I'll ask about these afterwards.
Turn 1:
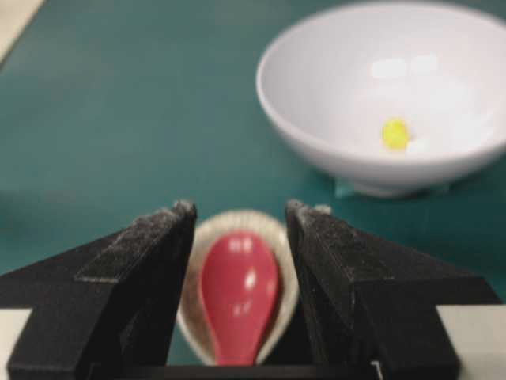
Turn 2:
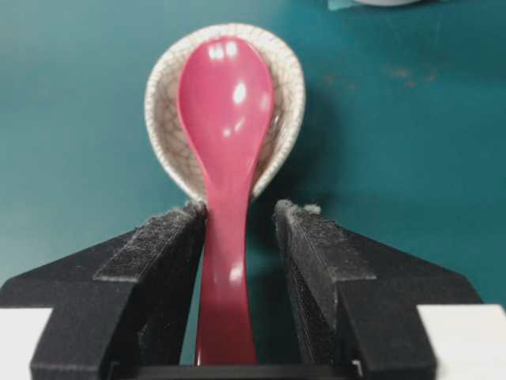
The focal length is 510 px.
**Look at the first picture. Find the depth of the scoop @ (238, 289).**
24.7 cm.

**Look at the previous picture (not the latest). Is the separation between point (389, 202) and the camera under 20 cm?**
No.

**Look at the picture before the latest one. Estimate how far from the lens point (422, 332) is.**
7.9 cm.

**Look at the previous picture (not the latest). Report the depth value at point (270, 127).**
36.9 cm.

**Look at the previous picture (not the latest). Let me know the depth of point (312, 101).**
33.5 cm.

